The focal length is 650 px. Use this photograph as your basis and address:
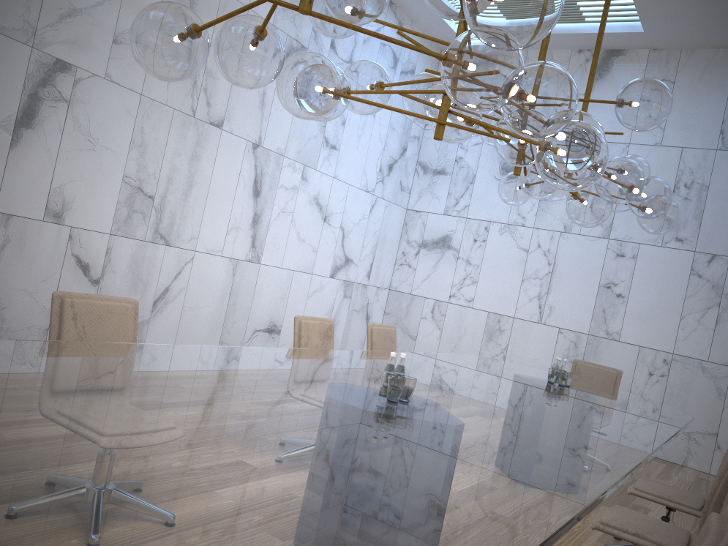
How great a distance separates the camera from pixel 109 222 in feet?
18.5

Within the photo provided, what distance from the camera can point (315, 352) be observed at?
4079mm

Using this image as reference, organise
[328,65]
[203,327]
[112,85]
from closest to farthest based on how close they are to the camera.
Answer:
[328,65] < [112,85] < [203,327]

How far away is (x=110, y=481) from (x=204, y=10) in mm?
5597

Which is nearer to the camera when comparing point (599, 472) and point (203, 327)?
point (599, 472)

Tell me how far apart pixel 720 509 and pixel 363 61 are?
2.74 m

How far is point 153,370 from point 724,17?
24.2 ft

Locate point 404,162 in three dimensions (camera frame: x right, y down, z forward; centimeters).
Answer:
(59, -163, 958)

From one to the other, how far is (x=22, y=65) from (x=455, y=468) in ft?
14.6

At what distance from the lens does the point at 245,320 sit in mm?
7309

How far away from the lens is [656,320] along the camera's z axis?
789 cm

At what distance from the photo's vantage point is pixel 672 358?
777 centimetres

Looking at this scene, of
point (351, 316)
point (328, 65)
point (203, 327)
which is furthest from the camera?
point (351, 316)

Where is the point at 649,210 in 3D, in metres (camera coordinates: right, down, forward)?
(1.85, -0.41, 4.20)

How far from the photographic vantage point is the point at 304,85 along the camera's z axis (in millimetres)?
2640

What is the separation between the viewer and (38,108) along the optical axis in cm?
493

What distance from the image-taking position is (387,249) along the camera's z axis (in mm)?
9629

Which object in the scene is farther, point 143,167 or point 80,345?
point 143,167

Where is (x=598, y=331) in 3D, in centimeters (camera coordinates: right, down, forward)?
(298, 75, 823)

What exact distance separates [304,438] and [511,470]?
2.36 ft

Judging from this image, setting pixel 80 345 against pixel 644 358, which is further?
pixel 644 358

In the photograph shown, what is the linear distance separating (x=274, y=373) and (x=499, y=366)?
3.27 m

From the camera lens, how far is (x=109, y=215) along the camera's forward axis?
18.4ft
